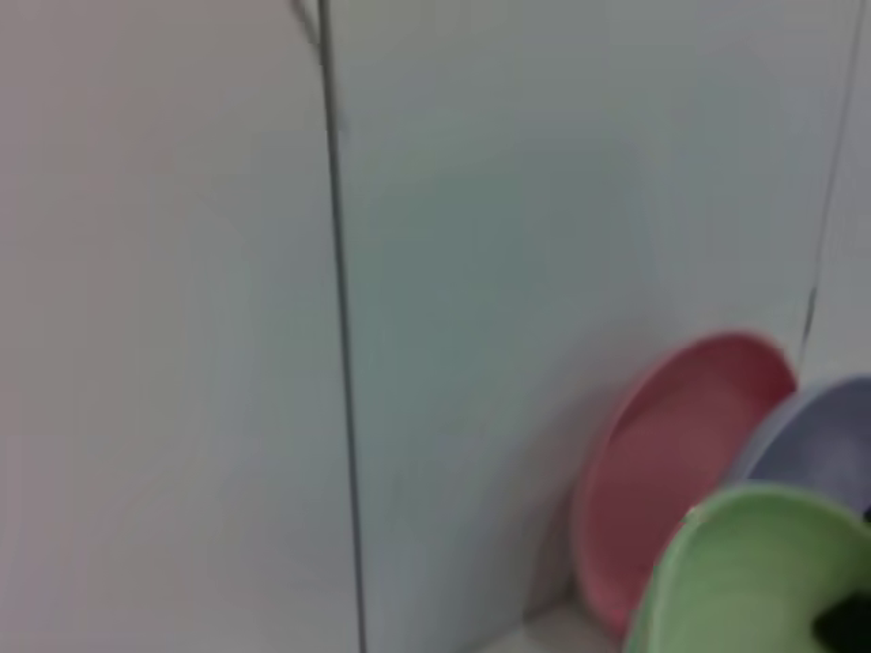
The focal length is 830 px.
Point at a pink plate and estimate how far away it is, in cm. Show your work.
Pixel: (681, 463)
Edges: (578, 581), (750, 334)
Apparent span = √((750 − 578)² + (581 − 334)²) = 301 px
Physical span ≈ 18.1 cm
Depth = focal length × physical span / apparent span = 830 × 18.1 / 301 = 49.9 cm
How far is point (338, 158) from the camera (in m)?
0.362
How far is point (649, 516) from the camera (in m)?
0.516
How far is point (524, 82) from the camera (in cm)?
41.1
